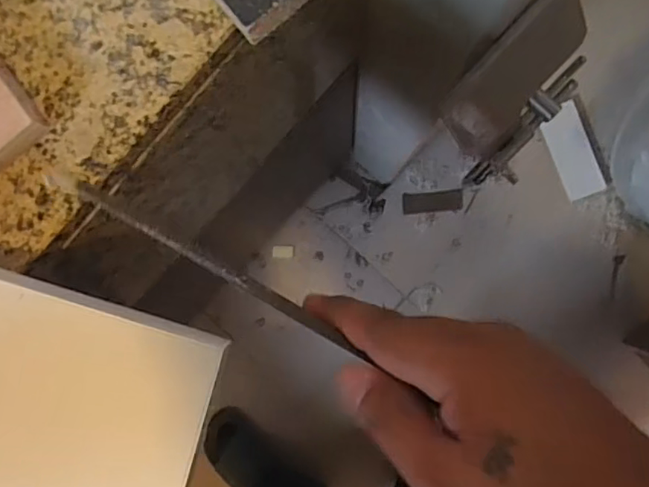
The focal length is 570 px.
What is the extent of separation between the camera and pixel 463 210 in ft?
3.775

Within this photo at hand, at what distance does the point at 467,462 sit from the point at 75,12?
0.861 ft

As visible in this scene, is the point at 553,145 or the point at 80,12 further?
the point at 553,145

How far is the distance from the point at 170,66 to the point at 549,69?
0.290m

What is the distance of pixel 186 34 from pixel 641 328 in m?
1.137

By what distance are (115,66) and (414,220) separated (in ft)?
3.035

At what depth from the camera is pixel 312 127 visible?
1.104 metres

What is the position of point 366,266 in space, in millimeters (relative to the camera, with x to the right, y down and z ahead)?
(84, 46, 1156)

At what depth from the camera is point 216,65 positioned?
28.3cm

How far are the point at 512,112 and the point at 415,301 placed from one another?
73.8 cm

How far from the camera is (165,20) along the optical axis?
0.267 meters

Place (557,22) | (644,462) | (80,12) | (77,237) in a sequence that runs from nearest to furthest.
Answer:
(644,462) → (80,12) → (77,237) → (557,22)

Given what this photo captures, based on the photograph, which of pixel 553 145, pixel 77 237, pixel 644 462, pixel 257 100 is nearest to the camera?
pixel 644 462

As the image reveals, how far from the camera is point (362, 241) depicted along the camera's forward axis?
1.156 metres

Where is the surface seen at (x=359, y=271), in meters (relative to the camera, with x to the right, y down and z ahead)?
(0.070, 0.057, 1.156)

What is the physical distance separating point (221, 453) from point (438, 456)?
3.220 ft

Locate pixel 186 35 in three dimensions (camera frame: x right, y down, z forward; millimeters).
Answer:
(-66, -99, 267)

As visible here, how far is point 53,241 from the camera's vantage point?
0.900ft

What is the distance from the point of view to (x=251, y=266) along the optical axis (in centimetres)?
112.1

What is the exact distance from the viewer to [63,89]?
26.9 centimetres

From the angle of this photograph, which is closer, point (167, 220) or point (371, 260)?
point (167, 220)

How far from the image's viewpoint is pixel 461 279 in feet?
3.762
